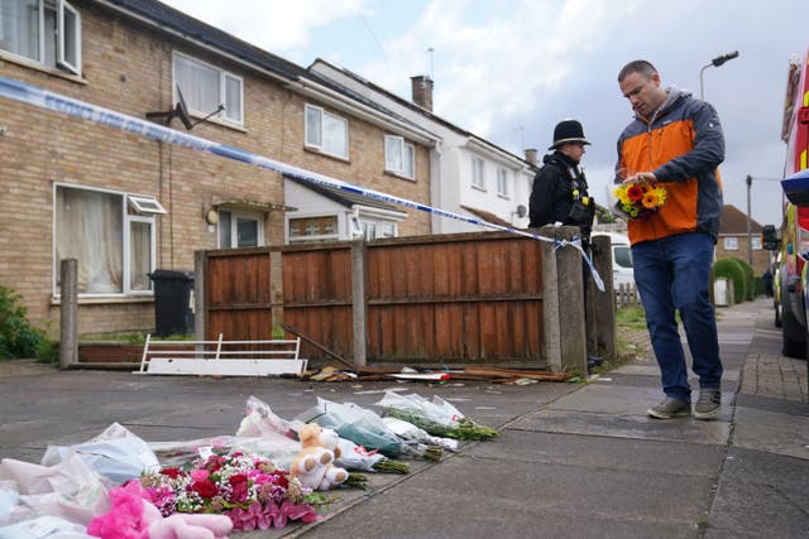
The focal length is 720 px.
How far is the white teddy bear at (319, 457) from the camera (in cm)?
287.5
